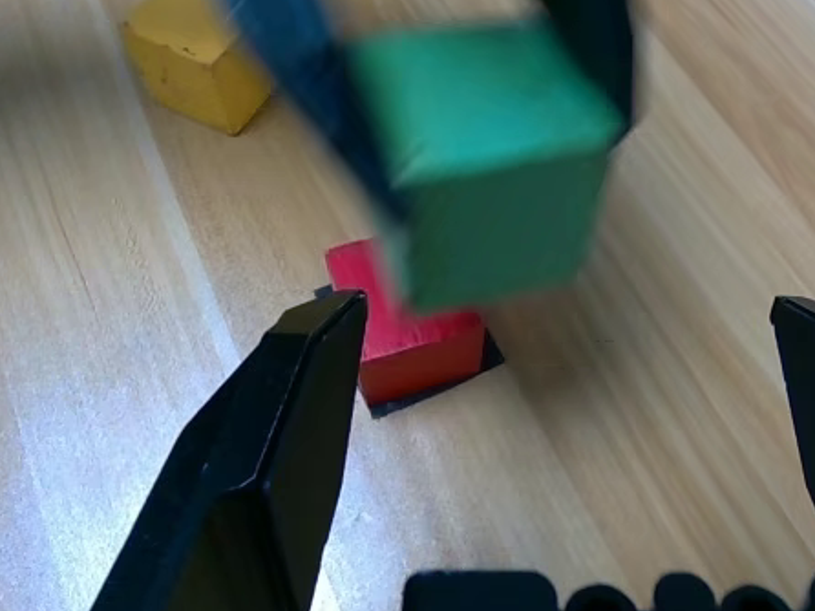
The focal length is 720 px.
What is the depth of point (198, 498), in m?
0.08
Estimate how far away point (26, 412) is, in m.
0.23
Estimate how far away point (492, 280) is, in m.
0.16
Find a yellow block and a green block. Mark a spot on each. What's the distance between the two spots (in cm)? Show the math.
Yellow block: at (192, 63), depth ≈ 26.3 cm
Green block: at (492, 128), depth ≈ 13.7 cm
Gap in the image plane ≈ 12.4 cm
Depth gap = 26.3 − 13.7 = 12.6 cm
Total distance = √(gap in the image plane² + depth gap²) = √(12.4² + 12.6²) = 17.7 cm
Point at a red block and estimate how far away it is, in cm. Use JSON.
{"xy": [412, 355], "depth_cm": 22.0}
